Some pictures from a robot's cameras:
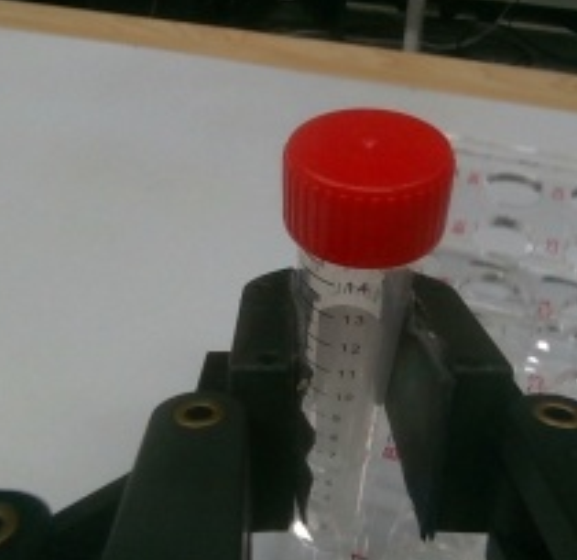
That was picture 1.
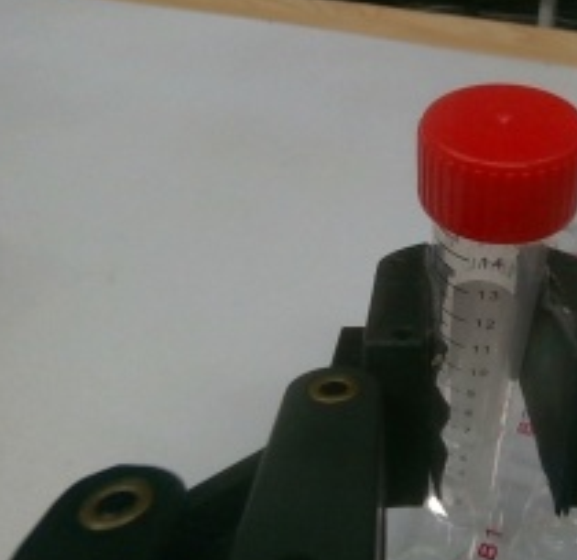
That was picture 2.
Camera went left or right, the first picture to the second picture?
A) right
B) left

B)

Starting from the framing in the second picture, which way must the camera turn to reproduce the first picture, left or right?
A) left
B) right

B)

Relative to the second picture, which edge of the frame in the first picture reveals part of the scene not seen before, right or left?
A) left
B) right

B)

